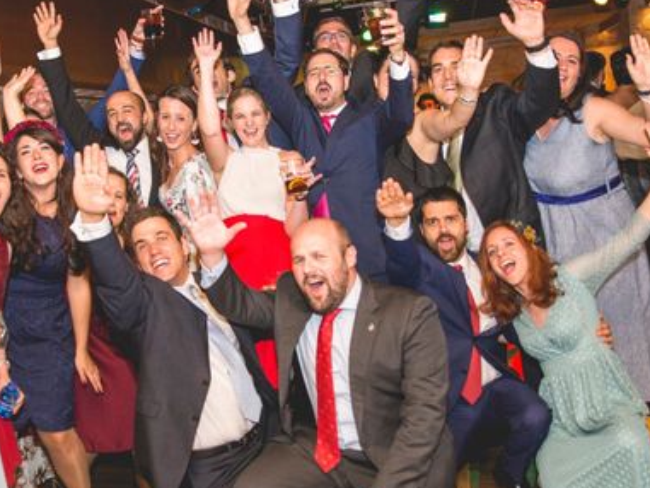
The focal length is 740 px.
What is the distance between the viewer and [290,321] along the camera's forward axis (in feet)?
7.97

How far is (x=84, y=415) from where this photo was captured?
2.95 meters

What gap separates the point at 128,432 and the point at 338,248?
130 cm

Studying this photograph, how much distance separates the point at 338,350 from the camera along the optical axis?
239 centimetres

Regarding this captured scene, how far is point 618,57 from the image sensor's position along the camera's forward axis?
5981mm

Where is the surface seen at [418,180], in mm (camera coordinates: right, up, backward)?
(395, 274, -3226)

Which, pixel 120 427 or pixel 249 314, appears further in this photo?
pixel 120 427

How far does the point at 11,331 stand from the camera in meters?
2.76

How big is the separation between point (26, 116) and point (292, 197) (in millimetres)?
1629

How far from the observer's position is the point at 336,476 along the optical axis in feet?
8.03

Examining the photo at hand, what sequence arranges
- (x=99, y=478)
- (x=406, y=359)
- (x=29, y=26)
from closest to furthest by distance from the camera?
(x=406, y=359)
(x=99, y=478)
(x=29, y=26)

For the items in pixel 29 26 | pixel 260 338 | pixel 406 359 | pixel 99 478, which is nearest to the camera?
pixel 406 359

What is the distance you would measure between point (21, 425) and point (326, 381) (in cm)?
131

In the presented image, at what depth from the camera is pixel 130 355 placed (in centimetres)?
246

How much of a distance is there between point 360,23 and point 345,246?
34.5ft

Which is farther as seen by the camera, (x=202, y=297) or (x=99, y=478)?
(x=99, y=478)

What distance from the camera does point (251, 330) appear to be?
2.62 meters

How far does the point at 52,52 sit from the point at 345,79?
4.97 feet

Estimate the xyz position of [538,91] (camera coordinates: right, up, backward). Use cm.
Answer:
(82, 59, -296)

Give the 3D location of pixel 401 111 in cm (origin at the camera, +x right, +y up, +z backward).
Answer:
(31, 54, -307)

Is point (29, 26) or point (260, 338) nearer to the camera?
point (260, 338)

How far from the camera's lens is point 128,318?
2.28m

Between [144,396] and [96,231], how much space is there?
60 cm
